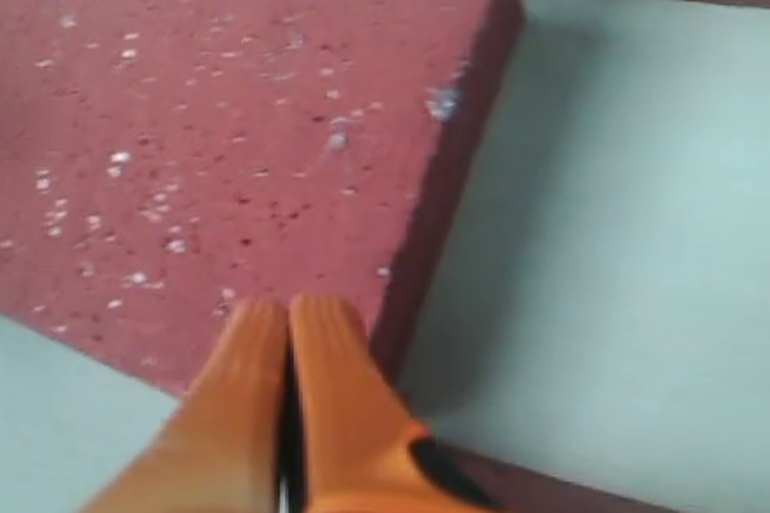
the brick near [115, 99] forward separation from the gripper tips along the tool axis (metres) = 0.11
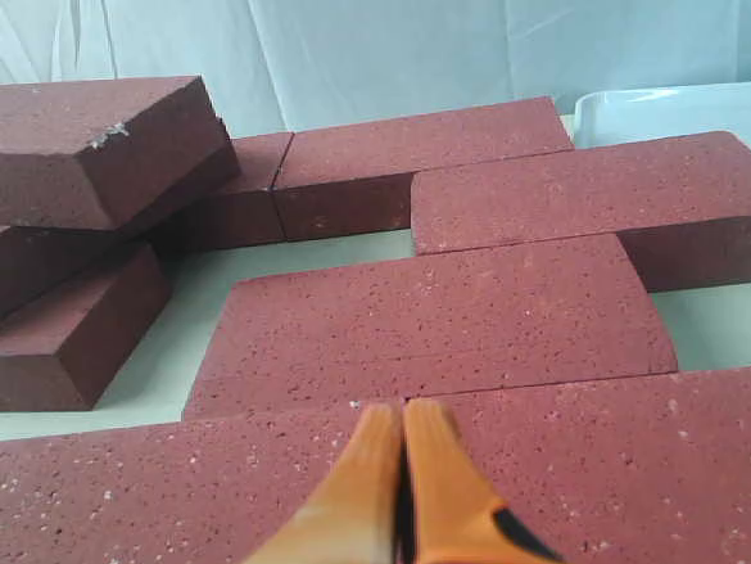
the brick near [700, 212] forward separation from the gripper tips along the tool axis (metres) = 0.27
